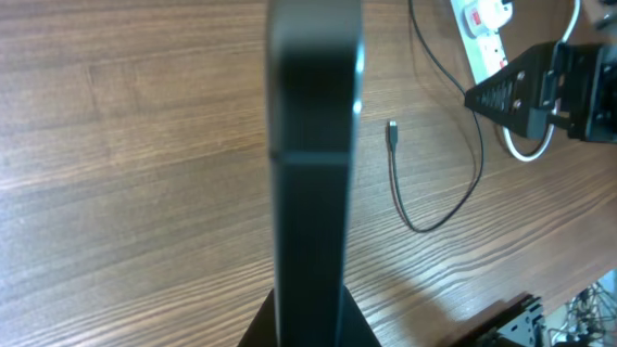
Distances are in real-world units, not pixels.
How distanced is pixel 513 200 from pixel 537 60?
40.1 centimetres

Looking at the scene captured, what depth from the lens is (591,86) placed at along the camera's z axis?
0.240 m

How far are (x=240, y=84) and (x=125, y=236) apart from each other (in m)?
0.195

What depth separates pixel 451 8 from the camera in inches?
21.12

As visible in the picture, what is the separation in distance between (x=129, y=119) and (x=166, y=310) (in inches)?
7.51

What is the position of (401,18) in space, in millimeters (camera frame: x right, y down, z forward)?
(129, -215, 491)

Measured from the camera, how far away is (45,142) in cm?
30.7

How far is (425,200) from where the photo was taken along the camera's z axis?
0.499m

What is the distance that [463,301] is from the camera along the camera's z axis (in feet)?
1.730

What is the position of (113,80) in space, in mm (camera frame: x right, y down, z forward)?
(-185, -88, 333)

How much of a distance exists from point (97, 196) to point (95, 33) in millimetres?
153

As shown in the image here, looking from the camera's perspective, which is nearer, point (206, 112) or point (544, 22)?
point (206, 112)

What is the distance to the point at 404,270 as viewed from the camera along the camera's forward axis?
479 millimetres

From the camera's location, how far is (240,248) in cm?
38.0

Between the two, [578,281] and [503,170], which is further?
[578,281]

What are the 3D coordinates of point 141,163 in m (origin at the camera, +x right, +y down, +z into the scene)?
(-0.162, -0.010, 0.341)

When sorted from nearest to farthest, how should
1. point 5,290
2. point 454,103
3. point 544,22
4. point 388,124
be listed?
point 5,290, point 388,124, point 454,103, point 544,22

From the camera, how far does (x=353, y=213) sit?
44.5 centimetres

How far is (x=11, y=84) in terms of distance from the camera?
299mm

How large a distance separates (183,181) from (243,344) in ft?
1.038

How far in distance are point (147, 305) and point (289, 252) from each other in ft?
1.125

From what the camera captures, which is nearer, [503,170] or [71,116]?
[71,116]

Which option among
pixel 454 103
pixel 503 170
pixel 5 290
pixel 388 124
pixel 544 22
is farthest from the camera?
pixel 544 22
